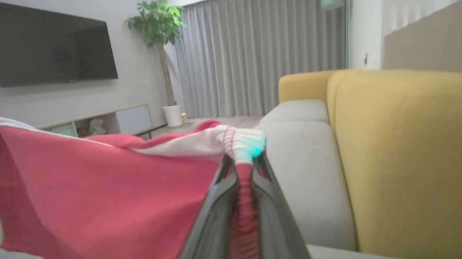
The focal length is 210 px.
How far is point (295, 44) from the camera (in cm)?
348.7
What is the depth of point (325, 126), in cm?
140.1
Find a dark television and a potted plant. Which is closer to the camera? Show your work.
Dark television: at (48, 48), depth ≈ 206.5 cm
Potted plant: at (158, 26), depth ≈ 322.5 cm
Comparison: 206.5 < 322.5
Closer to the camera: dark television
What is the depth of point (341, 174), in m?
0.801
